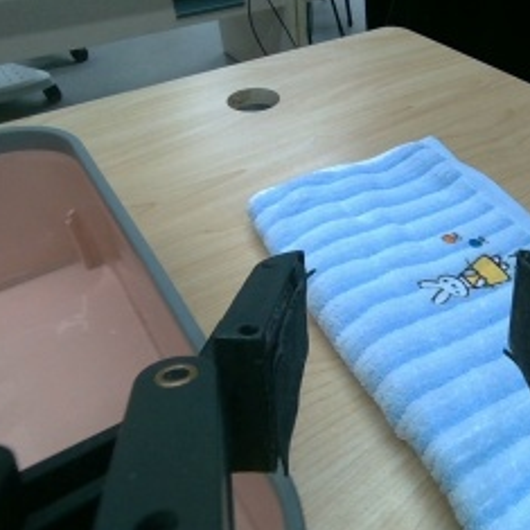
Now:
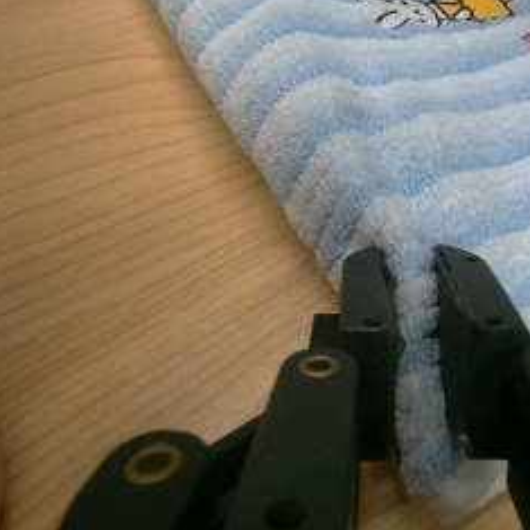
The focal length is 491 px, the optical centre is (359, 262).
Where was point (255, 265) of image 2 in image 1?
[387, 459]
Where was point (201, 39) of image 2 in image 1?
[338, 322]
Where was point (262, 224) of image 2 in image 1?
[386, 433]
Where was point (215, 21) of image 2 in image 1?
[345, 312]
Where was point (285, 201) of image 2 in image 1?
[399, 420]
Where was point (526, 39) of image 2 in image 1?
hidden
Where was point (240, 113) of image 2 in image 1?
[367, 368]
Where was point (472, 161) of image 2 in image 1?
[500, 387]
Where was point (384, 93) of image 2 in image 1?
[446, 354]
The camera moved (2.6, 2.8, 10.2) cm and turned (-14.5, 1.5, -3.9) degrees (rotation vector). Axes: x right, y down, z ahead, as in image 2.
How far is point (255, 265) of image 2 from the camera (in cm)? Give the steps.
In image 1: (387, 459)
Lens distortion: small
Without the rotation = (387, 459) rotated by (14.5, -1.5, 3.9) degrees = (364, 326)
Disparity in x = 364 − 255 = 109 px
Pixels from centre = 364 − 359 = 5 px
Depth = (focal length × move right − pixels from centre × move ahead) ÷ disparity = (491 × 2.6 − 5 × 10.2) ÷ 109 = (1276.6 − 51) ÷ 109 = 1225.6 ÷ 109 = 11.2 cm
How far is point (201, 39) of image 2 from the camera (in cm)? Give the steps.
In image 1: (338, 322)
Lens distortion: small
Without the rotation = (338, 322) rotated by (14.5, -1.5, 3.9) degrees = (325, 195)
Disparity in y = 195 − 39 = 156 px
Pixels from centre = 195 − 262 = -67 px
Depth = (focal length × move down − pixels from centre × move ahead) ÷ disparity = (491 × 2.8 − (-67) × 10.2) ÷ 156 = (1374.8 − (-683.4)) ÷ 156 = 2058.2 ÷ 156 = 13.2 cm
